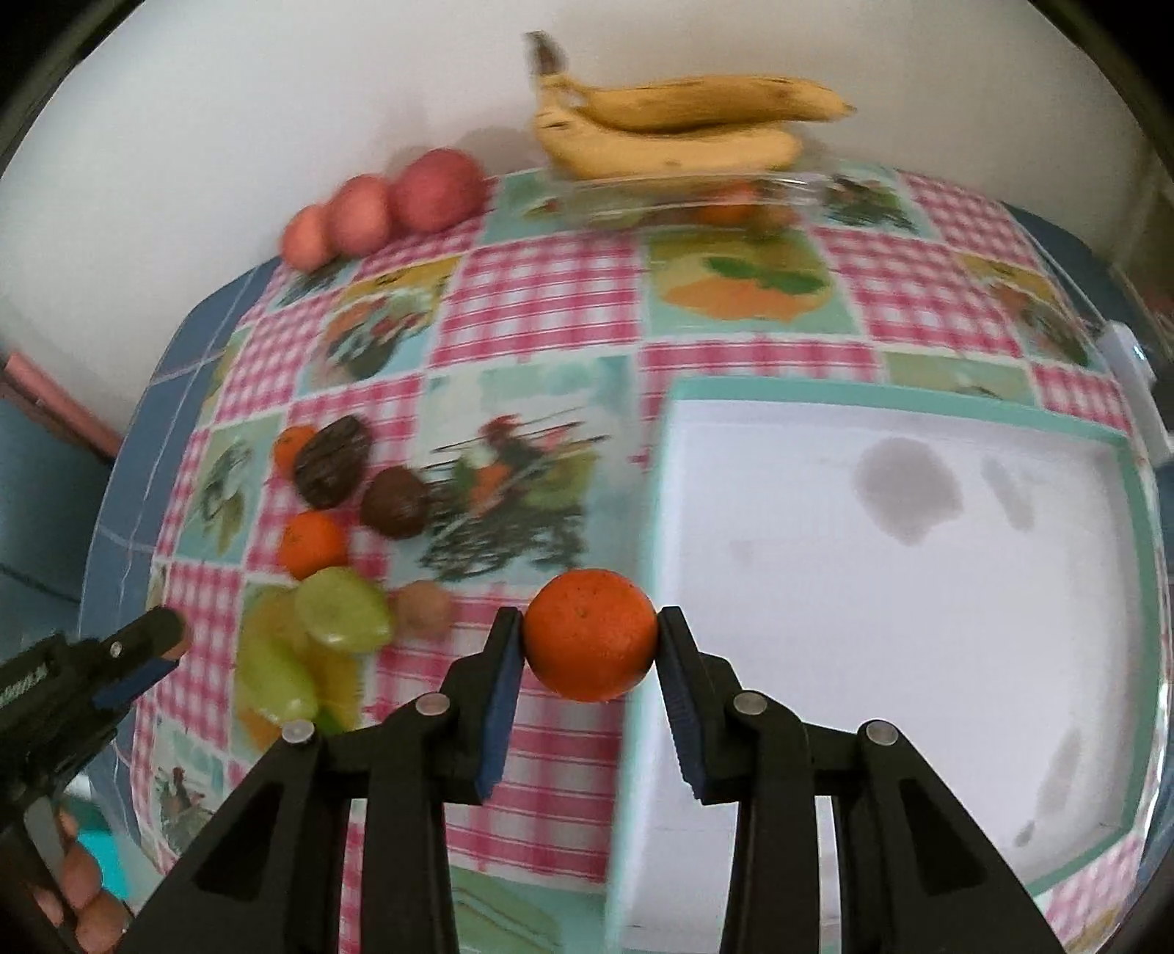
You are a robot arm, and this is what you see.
Camera-to-small brown fruit seen at (424, 607) range?
a: 283 millimeters
b: 174 millimeters

b

what depth is the tangerine seen at (591, 633) at
a: 55 millimeters
b: 102 millimeters

b

Report the depth value at the white tray seen at (881, 398).
a: 247 millimeters
b: 160 millimeters
c: 103 millimeters

b

Jaw opening for the tangerine seen at (591, 633)?
a: 49 millimeters
b: 33 millimeters

b

